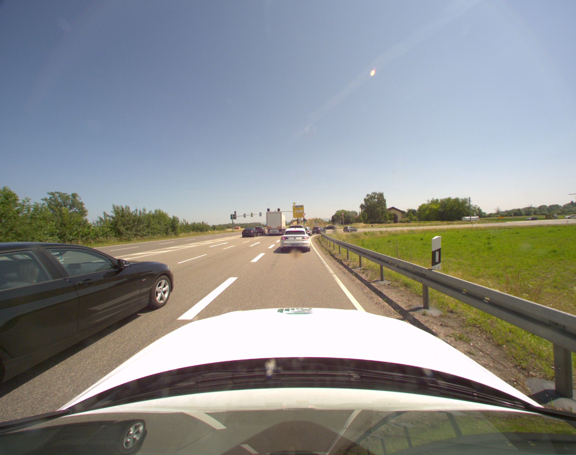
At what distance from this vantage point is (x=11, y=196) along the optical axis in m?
17.3

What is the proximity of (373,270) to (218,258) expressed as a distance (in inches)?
288

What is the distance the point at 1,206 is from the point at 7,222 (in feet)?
10.7

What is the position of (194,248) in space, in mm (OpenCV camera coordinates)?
(-7254, 1658, 16013)

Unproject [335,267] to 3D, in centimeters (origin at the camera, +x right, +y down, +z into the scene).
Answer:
(157, 148, 787)

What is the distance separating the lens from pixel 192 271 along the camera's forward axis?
7.69m

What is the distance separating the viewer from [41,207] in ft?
61.5

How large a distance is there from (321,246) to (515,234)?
42093 mm

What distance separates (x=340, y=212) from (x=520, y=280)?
116 ft

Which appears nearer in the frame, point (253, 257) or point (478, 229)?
point (253, 257)

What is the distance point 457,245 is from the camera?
27.0 m

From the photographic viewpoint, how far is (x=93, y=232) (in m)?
23.5

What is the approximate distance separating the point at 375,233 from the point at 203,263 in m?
43.5

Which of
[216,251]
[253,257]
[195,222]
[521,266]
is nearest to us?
[253,257]

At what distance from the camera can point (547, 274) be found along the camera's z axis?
13.1m

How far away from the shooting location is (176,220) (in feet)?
128

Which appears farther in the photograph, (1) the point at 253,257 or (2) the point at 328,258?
(1) the point at 253,257

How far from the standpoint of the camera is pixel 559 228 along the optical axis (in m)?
43.0

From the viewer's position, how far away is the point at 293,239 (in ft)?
41.0

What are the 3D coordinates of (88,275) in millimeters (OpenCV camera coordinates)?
(-2516, 596, 2658)

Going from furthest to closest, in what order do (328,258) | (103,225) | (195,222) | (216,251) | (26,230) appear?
(195,222)
(103,225)
(26,230)
(216,251)
(328,258)

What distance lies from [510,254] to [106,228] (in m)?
42.5
